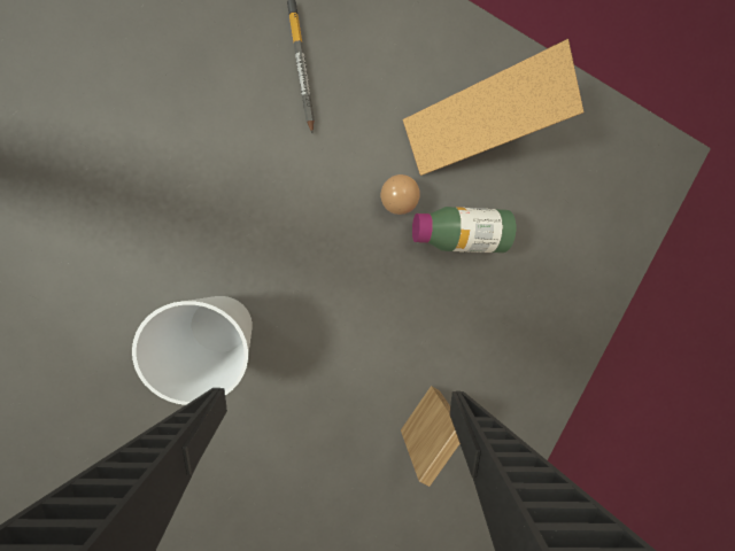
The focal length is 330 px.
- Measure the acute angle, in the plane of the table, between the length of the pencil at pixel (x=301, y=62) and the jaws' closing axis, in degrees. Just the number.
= 80
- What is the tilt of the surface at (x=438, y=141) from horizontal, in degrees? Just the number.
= 33
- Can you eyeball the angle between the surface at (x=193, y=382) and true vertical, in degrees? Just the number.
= 10
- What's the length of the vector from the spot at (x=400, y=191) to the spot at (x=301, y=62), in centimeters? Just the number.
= 15.7
